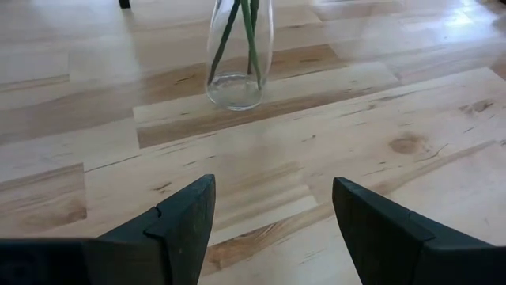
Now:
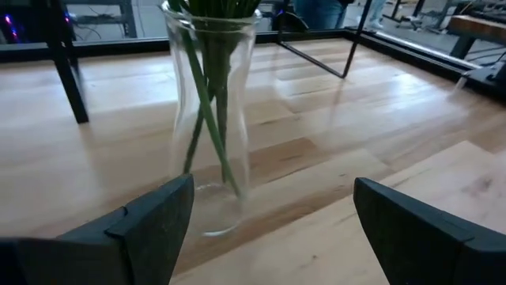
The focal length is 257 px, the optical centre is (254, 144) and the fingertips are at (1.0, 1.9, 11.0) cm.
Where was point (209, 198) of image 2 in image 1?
[236, 80]
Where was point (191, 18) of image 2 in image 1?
out of view
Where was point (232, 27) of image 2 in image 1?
out of view
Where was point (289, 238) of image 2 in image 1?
[297, 121]
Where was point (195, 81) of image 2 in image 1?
out of view
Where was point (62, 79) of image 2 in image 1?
out of view
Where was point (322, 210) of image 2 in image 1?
[328, 105]
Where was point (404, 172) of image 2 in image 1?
[411, 86]
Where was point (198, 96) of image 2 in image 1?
out of view
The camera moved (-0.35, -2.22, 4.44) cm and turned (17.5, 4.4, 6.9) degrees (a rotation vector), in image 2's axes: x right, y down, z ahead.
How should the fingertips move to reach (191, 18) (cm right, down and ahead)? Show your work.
Same point in image 1: out of view, so can't triangulate
Estimated depth ≈ 10.7 cm
Right of the camera = (x − centre x) × depth ÷ focal length = (191 − 254) × 10.7 ÷ 257 = -2.6 cm
Down from the camera = (y − centre y) × depth ÷ focal length = (18 − 144) × 10.7 ÷ 257 = -5.2 cm
From the fingertips = (right, down, depth) − fingertips = (-2.6, -5.2, 10.7) − (1.0, 1.9, 11.0) = (-3.6, -7.1, -0.3) cm
Between the fingers? no
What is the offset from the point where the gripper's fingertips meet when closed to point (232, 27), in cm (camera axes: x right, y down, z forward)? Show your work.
Same point in image 1: out of view, so can't triangulate
Estimated depth ≈ 11.2 cm
Right of the camera = (x − centre x) × depth ÷ focal length = (232 − 254) × 11.2 ÷ 257 = -1.0 cm
Down from the camera = (y − centre y) × depth ÷ focal length = (27 − 144) × 11.2 ÷ 257 = -5.1 cm
From the fingertips = (right, down, depth) − fingertips = (-1.0, -5.1, 11.2) − (1.0, 1.9, 11.0) = (-2.0, -7.0, 0.2) cm
Between the fingers? no
